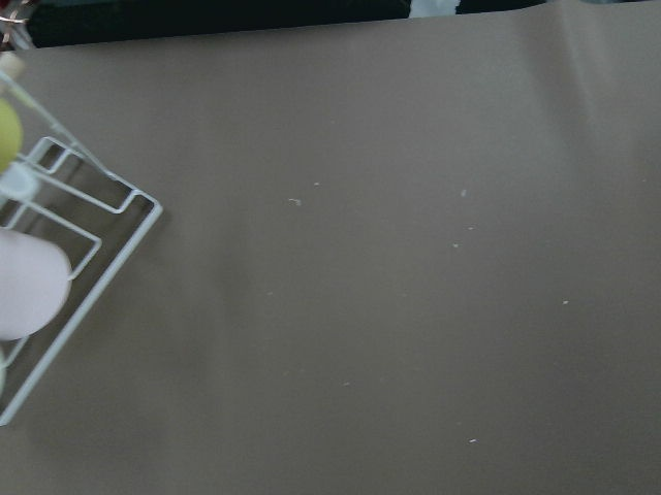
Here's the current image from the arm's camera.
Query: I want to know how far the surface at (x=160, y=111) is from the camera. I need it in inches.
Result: Looks like 18.8 in.
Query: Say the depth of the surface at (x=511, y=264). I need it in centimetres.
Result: Estimated at 46.5 cm.
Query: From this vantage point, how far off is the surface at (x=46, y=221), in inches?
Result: 17.5 in.
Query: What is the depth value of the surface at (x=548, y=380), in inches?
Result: Around 17.4 in.
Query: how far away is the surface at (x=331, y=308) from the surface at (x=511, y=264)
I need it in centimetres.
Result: Close to 18.0 cm.
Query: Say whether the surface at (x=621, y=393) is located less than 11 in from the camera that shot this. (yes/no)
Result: No.
